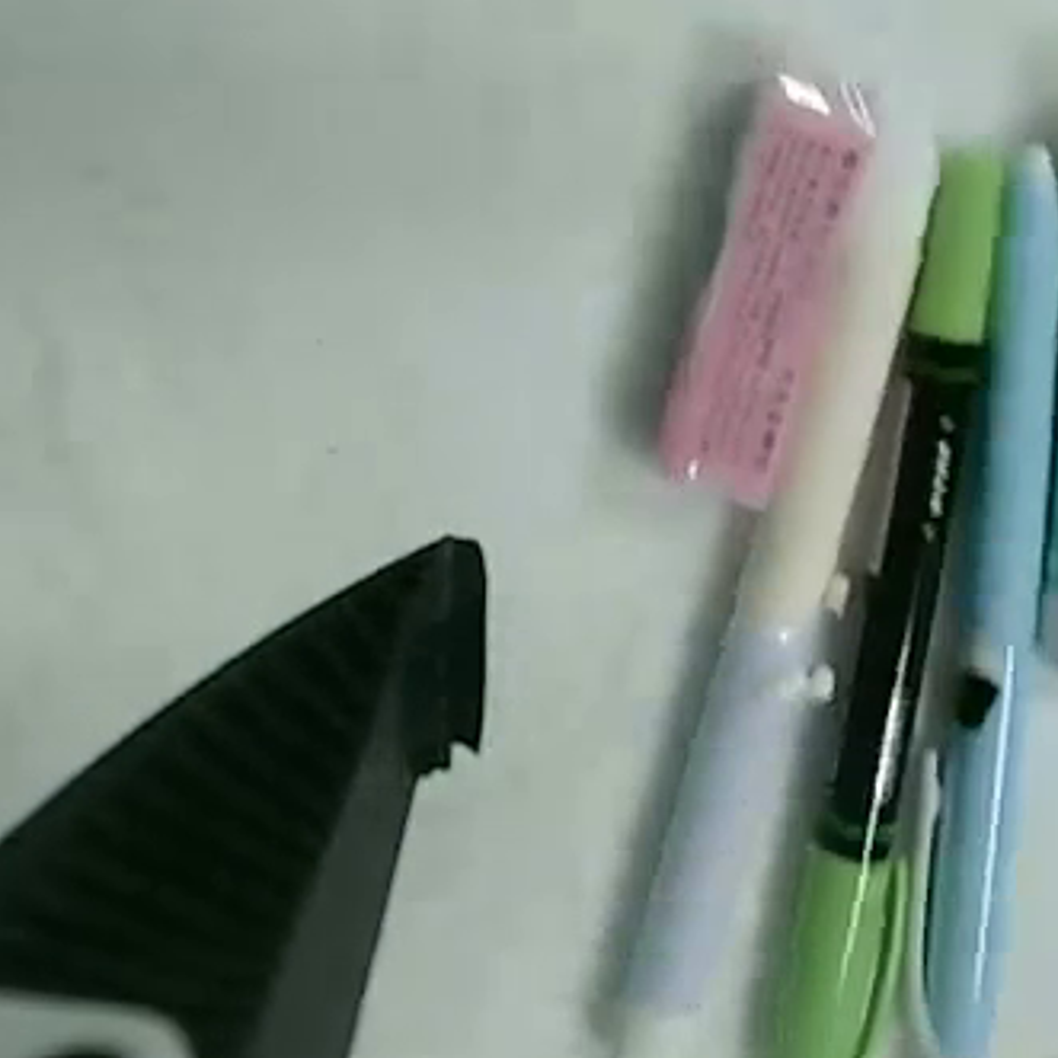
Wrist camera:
Q: If the light blue pen at (986, 647) and the pink eraser exchange spots in this image, where does the light blue pen at (986, 647) sit relative to the pink eraser, right or left?
A: left
Q: If a line-scan sensor read this frame column by column starting from the left edge, which would it capture first, the light blue pen at (986, 647) or the pink eraser?
A: the pink eraser
Q: After a quarter turn clockwise of the image, which of the pink eraser or the pale pen at (739, 810) lies closer to the left edge?
A: the pale pen
